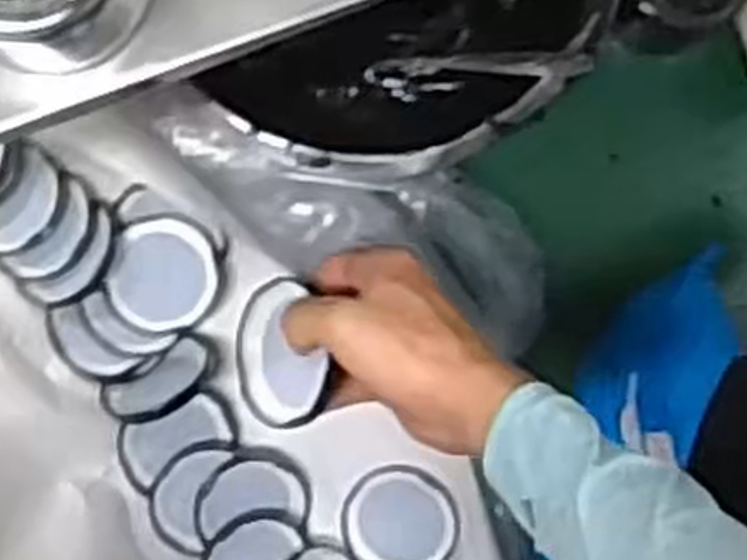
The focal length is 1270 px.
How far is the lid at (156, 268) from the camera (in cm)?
70.9
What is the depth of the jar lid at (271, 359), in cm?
56.3
